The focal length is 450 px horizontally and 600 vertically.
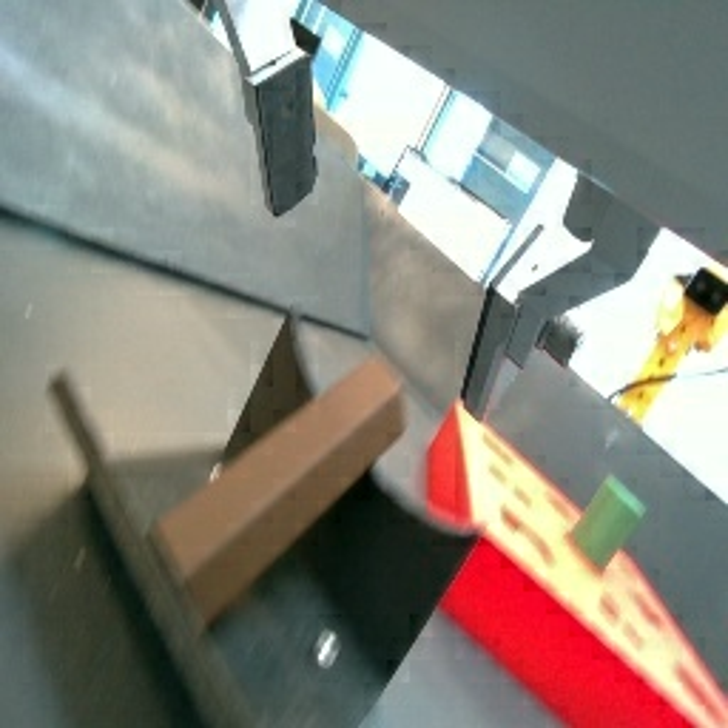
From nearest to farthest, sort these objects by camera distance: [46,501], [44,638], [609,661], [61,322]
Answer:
[44,638] < [46,501] < [61,322] < [609,661]

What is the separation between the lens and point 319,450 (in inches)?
6.34

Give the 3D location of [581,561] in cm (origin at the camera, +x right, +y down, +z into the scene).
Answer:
(17.6, 11.6, 34.4)

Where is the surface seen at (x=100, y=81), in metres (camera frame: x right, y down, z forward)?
(-0.190, -0.158, 0.327)

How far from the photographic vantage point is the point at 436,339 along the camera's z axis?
633 millimetres

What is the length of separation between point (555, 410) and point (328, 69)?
314.6 centimetres

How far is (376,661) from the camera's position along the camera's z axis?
7.50 inches

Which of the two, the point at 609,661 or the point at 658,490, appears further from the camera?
the point at 658,490

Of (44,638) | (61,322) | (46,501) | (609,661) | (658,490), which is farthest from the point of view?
(658,490)

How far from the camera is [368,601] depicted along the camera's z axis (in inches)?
7.61

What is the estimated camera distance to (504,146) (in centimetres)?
271.2

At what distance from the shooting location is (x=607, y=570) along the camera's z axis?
1.234 feet

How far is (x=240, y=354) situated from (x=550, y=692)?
272 mm

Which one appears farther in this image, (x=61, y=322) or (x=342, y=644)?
(x=61, y=322)

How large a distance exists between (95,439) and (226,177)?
1.105ft

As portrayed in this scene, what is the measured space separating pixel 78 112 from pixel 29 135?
4.0 centimetres

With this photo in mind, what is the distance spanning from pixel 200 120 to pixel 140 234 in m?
0.12

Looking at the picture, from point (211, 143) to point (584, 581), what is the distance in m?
0.42

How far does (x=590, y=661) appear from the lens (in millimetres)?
260

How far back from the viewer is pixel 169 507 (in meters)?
0.18

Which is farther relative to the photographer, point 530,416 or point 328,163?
point 328,163

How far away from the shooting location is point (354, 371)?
0.608ft

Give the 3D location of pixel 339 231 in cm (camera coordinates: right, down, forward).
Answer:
(-2.3, -14.0, 62.5)
